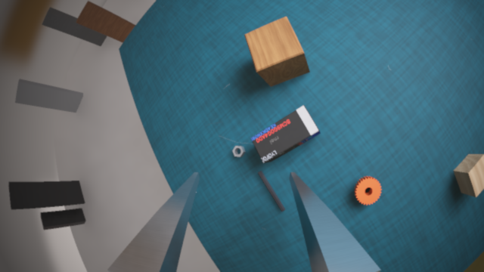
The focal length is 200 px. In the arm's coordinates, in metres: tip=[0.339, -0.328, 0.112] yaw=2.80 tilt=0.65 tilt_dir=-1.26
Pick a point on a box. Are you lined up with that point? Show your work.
Box: at (285, 135)
Going straight down, the gripper lands at: (265, 170)
Error right in the picture ≈ 0.031 m
Error up in the picture ≈ 0.038 m
Picture right, in the arm's axes = (cos(yaw), sin(yaw)) = (cos(2.80), sin(2.80)) = (-0.942, 0.335)
Picture up, in the arm's axes = (-sin(yaw), cos(yaw)) = (-0.335, -0.942)
Move = error right × picture right + error up × picture up = 0.031 × (-0.942, 0.335) + 0.038 × (-0.335, -0.942) = (-0.042, -0.025) m
Goal = tip + move = (0.339, -0.328) + (-0.042, -0.025) = (0.297, -0.353) m
Length of the move = √((-0.042)² + (-0.025)²) = 0.049 m
Lined up (within 0.02 m)? 0.049 ≥ 0.02, so no
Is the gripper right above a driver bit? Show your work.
Driver bit: at (271, 191)
Going straight down, the gripper lands at: (265, 170)
Error right in the picture ≈ 0.010 m
Error up in the picture ≈ -0.024 m
Picture right, in the arm's axes = (cos(yaw), sin(yaw)) = (cos(2.80), sin(2.80)) = (-0.942, 0.335)
Picture up, in the arm's axes = (-sin(yaw), cos(yaw)) = (-0.335, -0.942)
Move = error right × picture right + error up × picture up = 0.010 × (-0.942, 0.335) + (-0.024) × (-0.335, -0.942) = (-0.001, 0.026) m
Goal = tip + move = (0.339, -0.328) + (-0.001, 0.026) = (0.338, -0.302) m
Length of the move = √((-0.001)² + 0.026²) = 0.026 m
Lined up (within 0.02 m)? 0.026 ≥ 0.02, so no
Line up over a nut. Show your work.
Nut: at (236, 151)
Going straight down, the gripper lands at: (265, 170)
Error right in the picture ≈ -0.036 m
Error up in the picture ≈ 0.022 m
Picture right, in the arm's axes = (cos(yaw), sin(yaw)) = (cos(2.80), sin(2.80)) = (-0.942, 0.335)
Picture up, in the arm's axes = (-sin(yaw), cos(yaw)) = (-0.335, -0.942)
Move = error right × picture right + error up × picture up = -0.036 × (-0.942, 0.335) + 0.022 × (-0.335, -0.942) = (0.027, -0.033) m
Goal = tip + move = (0.339, -0.328) + (0.027, -0.033) = (0.366, -0.361) m
Length of the move = √(0.027² + (-0.033)²) = 0.043 m
Lined up to begin with (within 0.02 m)? 0.043 ≥ 0.02, so no
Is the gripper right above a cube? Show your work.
Cube: at (277, 52)
Going straight down, the gripper lands at: (265, 170)
Error right in the picture ≈ 0.032 m
Error up in the picture ≈ 0.116 m
Picture right, in the arm's axes = (cos(yaw), sin(yaw)) = (cos(2.80), sin(2.80)) = (-0.942, 0.335)
Picture up, in the arm's axes = (-sin(yaw), cos(yaw)) = (-0.335, -0.942)
Move = error right × picture right + error up × picture up = 0.032 × (-0.942, 0.335) + 0.116 × (-0.335, -0.942) = (-0.069, -0.099) m
Goal = tip + move = (0.339, -0.328) + (-0.069, -0.099) = (0.270, -0.427) m
Length of the move = √((-0.069)² + (-0.099)²) = 0.121 m
Lined up (within 0.02 m)? 0.121 ≥ 0.02, so no
